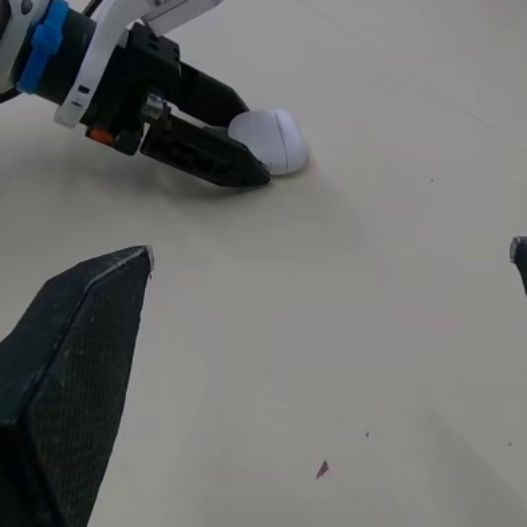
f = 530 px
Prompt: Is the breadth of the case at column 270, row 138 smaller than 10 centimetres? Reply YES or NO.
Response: YES.

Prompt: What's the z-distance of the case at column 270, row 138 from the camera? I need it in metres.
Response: 0.313

